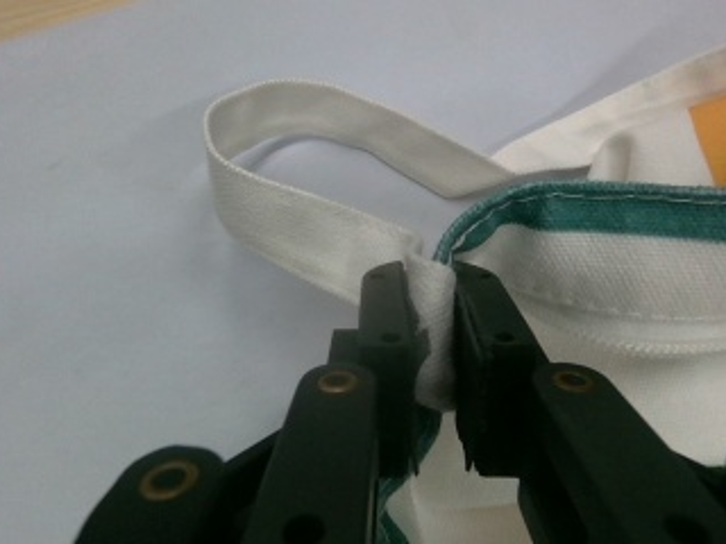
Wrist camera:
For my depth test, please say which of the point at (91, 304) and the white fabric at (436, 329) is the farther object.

The point at (91, 304)

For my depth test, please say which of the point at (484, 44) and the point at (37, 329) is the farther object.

The point at (484, 44)

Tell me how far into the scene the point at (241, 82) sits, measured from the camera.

About 19.4 cm

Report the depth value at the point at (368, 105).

About 18.3 cm

